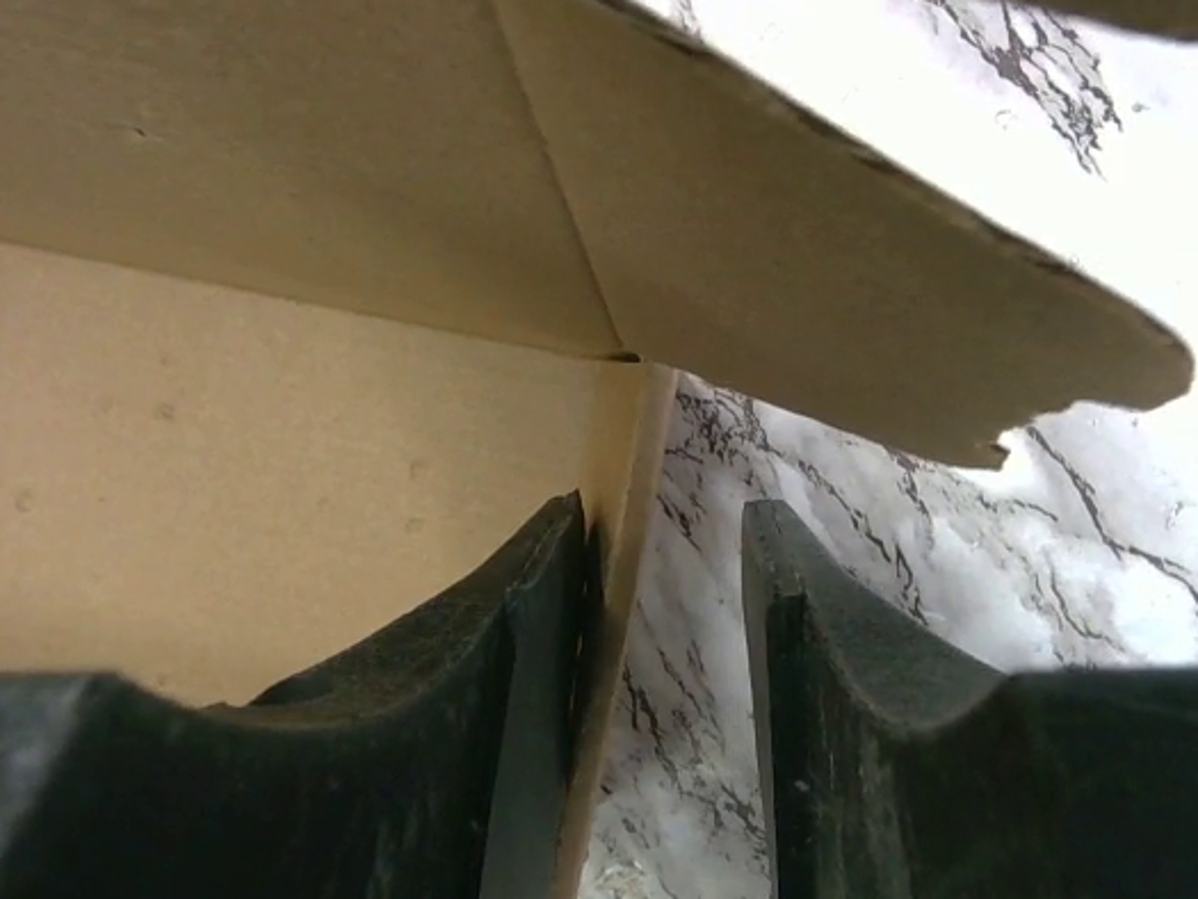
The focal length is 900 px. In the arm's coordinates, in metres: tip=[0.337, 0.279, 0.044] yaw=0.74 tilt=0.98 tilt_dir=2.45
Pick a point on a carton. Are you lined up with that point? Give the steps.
Carton: pixel (384, 313)
Where the gripper would land if it went straight down: (697, 507)
Gap right in the image: about -0.062 m
Gap up in the image: about 0.039 m
Image right, in the arm's axes = (cos(yaw), sin(yaw)) = (cos(0.74), sin(0.74)) = (0.738, 0.674)
Image up, in the arm's axes = (-sin(yaw), cos(yaw)) = (-0.674, 0.738)
Move = gap right * image right + gap up * image up = -0.062 * (0.738, 0.674) + 0.039 * (-0.674, 0.738) = (-0.072, -0.013) m
Target = tip + move = (0.337, 0.279) + (-0.072, -0.013) = (0.265, 0.266) m
Length of the move = sqrt((-0.072)^2 + (-0.013)^2) = 0.073 m
Lined up (within 0.02 m)? 0.073 >= 0.02, so no
